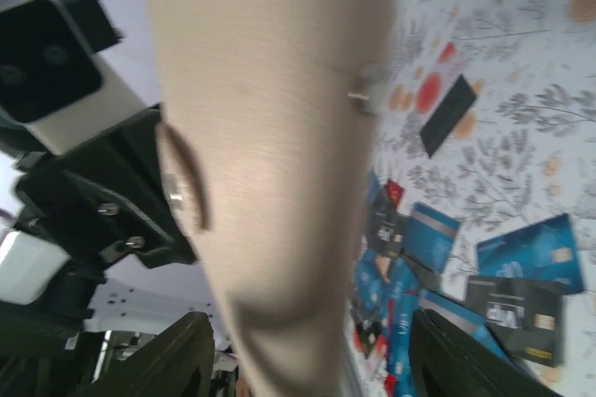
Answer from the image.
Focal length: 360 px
1. If the camera rolled a half turn around its lens axis, which side of the image would the black VIP card at column 517, row 302 be on, right or left?
left
2. A person stands in front of the camera, facing it. Which of their hands, right or left, is nearer to the black VIP card at column 517, row 302?
left
